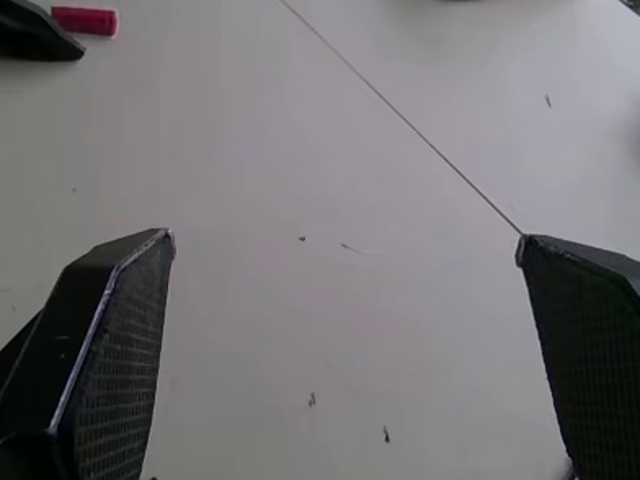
How far is it from pixel (394, 113) over to the cap at pixel (84, 20)? (in cm)
19.1 cm.
How far apart, point to point, are pixel (128, 242) and pixel (13, 4)? (in cm)
23.6 cm.
How far is it from pixel (110, 67) over to pixel (92, 368)? (in cm)
28.8 cm.
What's the distance to the cap at pixel (84, 20) from the camera position? (in cm)
31.4 cm.
Estimate the real-world distance between pixel (588, 157) and pixel (146, 13). (in cm)
29.7 cm.
